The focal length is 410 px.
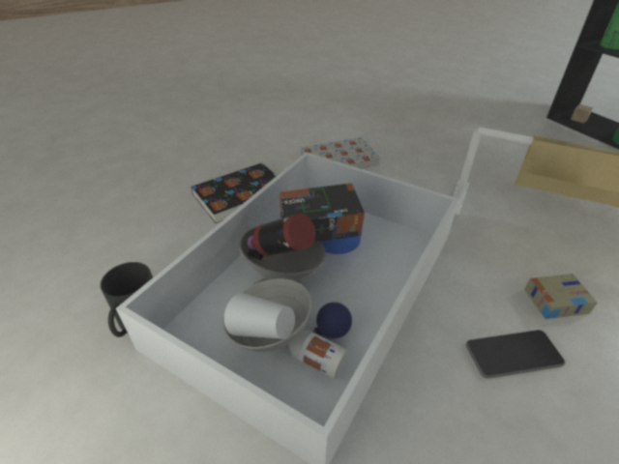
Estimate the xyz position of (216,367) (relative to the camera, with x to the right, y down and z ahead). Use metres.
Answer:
(-0.136, 0.197, 0.591)

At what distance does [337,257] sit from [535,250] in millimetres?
466

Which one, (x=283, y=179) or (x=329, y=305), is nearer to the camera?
(x=329, y=305)

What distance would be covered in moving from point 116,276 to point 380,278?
0.532 metres

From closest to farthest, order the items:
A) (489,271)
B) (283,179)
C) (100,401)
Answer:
(100,401) → (489,271) → (283,179)

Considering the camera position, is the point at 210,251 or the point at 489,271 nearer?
the point at 210,251

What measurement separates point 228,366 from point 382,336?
11.13 inches

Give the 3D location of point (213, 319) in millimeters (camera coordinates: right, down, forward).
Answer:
(-189, 172, 800)

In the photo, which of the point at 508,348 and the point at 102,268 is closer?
the point at 508,348

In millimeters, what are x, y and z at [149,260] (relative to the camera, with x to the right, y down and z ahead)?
(-365, 65, 929)

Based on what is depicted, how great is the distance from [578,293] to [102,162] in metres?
1.297

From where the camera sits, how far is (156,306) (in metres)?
0.744

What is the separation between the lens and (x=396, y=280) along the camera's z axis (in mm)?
877

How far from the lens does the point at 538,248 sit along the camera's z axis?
0.957 meters

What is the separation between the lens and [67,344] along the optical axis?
76.0cm

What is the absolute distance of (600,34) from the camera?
4.413 ft

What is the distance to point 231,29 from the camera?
7.804 ft

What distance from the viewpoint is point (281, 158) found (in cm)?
127.2

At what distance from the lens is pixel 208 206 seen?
1037mm

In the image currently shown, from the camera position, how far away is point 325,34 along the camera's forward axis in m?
2.301

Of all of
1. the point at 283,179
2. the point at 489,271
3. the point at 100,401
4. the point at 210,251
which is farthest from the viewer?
the point at 283,179

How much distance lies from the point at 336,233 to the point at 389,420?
1.237ft

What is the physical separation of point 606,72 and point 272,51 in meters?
1.559
